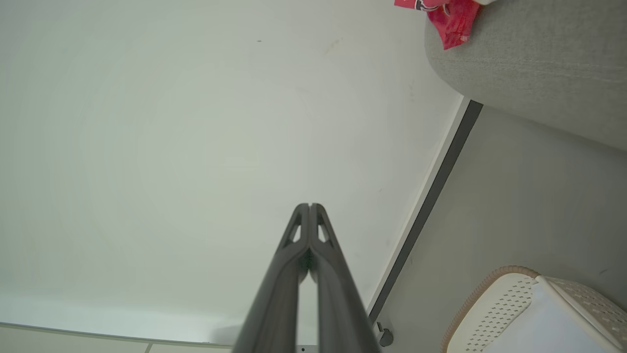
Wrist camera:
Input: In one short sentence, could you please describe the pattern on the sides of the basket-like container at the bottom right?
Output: Its sides are covered with rows of small holes.
Input: So which is further, the point at (x=213, y=73) or the spot at (x=539, y=63)?
Output: the point at (x=213, y=73)
Input: Which is farther away in this picture, the point at (x=233, y=295) or the spot at (x=453, y=20)?
Output: the point at (x=233, y=295)
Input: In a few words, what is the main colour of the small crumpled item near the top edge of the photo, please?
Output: Bright red
Input: Tell me: the point at (x=197, y=24) or the point at (x=507, y=37), which is nearer the camera?
Output: the point at (x=507, y=37)
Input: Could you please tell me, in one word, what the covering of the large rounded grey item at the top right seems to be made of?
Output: Fabric
